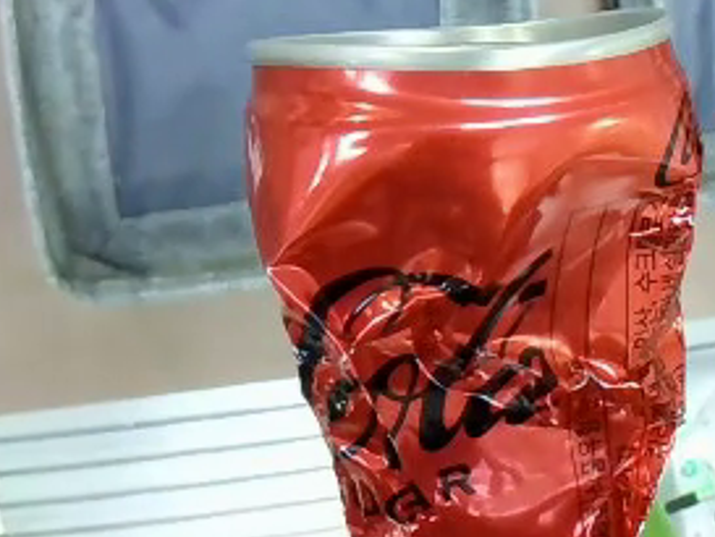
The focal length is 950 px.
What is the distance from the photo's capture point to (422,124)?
3.56 inches

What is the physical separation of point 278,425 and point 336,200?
707 mm

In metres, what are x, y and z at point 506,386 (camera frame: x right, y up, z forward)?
(0.016, -0.013, 0.100)

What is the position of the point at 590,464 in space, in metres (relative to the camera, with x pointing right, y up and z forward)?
(0.026, -0.023, 0.105)

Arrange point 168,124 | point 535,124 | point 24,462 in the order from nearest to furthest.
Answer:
1. point 535,124
2. point 168,124
3. point 24,462

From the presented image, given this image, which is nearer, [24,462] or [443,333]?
[443,333]

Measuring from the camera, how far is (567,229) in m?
0.096

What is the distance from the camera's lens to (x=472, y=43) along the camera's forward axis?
3.66 inches

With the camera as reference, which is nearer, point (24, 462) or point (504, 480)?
point (504, 480)

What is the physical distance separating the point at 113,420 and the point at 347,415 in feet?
2.301

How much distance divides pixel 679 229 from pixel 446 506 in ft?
0.134

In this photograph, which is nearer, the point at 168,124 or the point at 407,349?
the point at 407,349

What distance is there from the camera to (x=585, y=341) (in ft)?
0.331

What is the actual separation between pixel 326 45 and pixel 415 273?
2.5cm

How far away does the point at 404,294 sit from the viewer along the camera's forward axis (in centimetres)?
9.7

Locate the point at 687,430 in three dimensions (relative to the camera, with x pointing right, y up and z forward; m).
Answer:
(0.297, -0.149, 0.819)

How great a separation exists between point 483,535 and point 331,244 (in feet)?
0.127

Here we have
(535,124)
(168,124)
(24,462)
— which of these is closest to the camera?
(535,124)

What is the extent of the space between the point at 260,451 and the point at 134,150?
321 millimetres

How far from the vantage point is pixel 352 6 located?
1.836ft

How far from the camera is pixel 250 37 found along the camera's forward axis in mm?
556

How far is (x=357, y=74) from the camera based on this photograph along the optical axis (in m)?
0.091

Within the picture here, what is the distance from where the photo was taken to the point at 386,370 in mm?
100
